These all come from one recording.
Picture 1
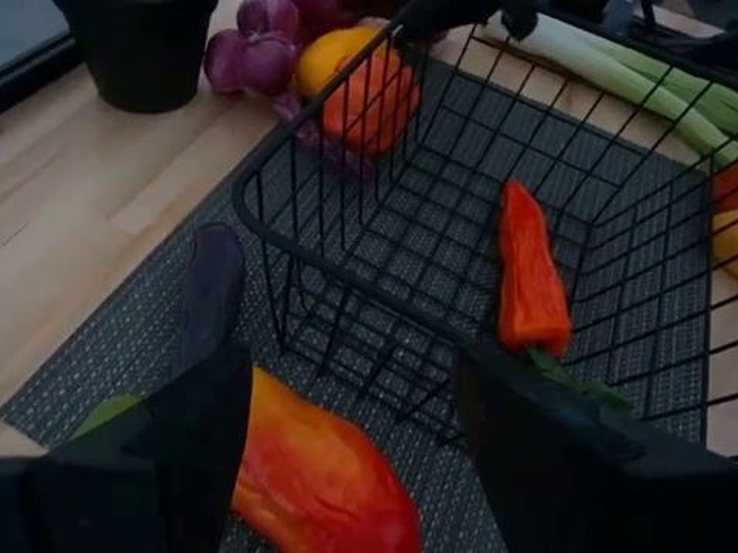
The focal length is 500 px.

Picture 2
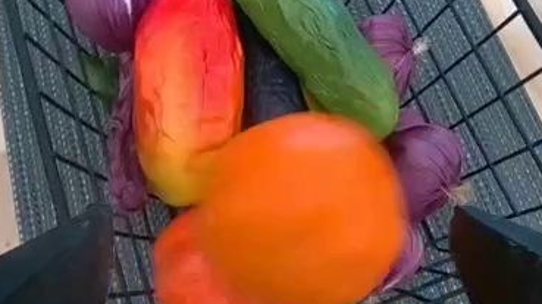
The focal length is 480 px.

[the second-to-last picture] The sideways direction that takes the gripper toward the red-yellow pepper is right.
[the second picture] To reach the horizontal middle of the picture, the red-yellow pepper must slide right.
